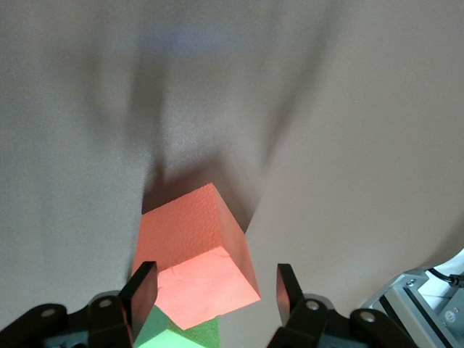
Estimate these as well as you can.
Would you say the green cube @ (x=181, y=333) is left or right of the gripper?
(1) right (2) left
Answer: (2) left
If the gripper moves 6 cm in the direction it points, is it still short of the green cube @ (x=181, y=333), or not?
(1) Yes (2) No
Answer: (2) No
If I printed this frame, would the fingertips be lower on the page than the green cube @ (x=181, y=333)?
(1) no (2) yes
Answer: (1) no
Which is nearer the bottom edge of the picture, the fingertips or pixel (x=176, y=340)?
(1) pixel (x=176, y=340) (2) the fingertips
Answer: (1) pixel (x=176, y=340)
